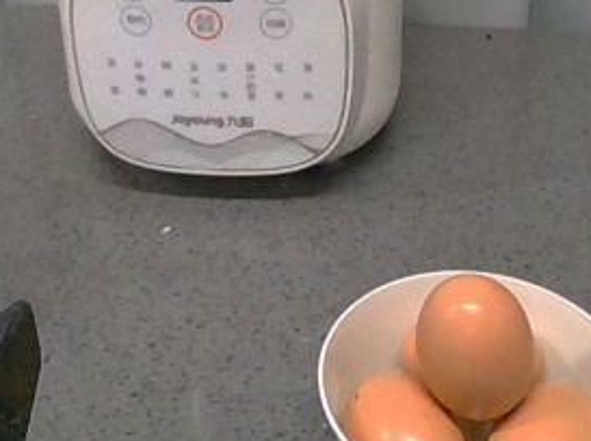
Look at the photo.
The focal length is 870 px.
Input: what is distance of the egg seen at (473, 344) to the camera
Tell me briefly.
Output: Measured from the camera, the egg seen at (473, 344) is 30.1 cm away.
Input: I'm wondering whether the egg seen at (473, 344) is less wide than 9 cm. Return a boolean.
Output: True
